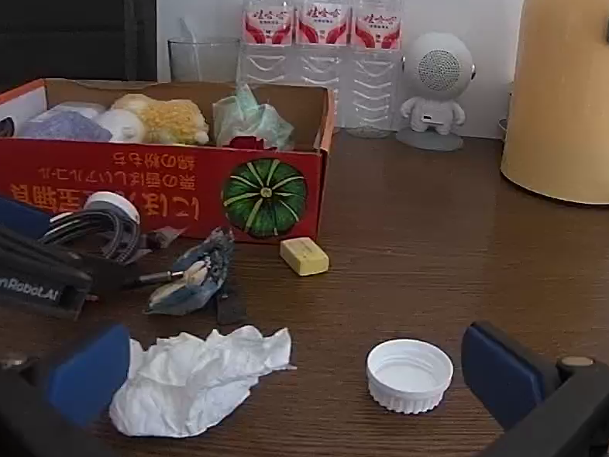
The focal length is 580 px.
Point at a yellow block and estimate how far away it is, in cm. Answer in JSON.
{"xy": [307, 260], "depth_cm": 36.6}
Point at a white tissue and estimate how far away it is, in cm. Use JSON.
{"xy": [187, 383], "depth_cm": 22.4}
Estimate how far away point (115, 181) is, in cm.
39.6
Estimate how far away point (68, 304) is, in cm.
21.1
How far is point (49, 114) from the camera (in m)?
0.555
